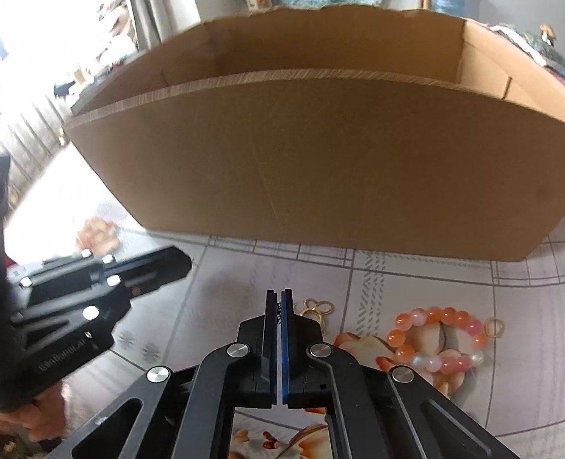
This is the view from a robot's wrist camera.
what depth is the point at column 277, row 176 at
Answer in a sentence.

The distance between the lens and the point at column 277, row 176 is 12cm.

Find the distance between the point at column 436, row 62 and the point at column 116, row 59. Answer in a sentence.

The actual distance between the point at column 436, row 62 and the point at column 116, row 59 is close to 169cm.

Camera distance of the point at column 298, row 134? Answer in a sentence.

From where the picture was taken, the point at column 298, row 134 is about 10cm away.

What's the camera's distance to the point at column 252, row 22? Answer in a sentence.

The point at column 252, row 22 sits 20cm from the camera.

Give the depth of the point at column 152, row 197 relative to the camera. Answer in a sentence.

From the lens, the point at column 152, row 197 is about 16cm away.

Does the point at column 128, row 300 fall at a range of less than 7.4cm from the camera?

No.

